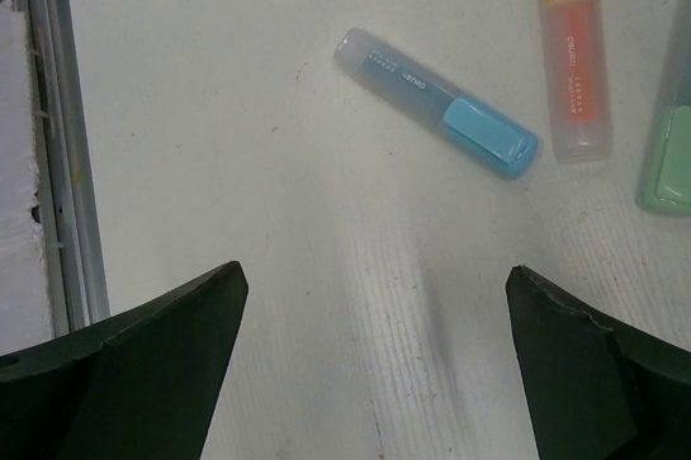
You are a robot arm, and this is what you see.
**Question:** Is it untrue that the green highlighter at (687,89) is not left of the orange highlighter at (572,38)?
**Answer:** No

**Question:** Say the orange highlighter at (572,38) is blown rightward. Does it drift toward the middle or the edge of the image?
**Answer:** The edge

**Question:** Loading items starting from the right side of the image, is the green highlighter at (687,89) loaded after or before the blue highlighter at (440,102)?
**Answer:** Before

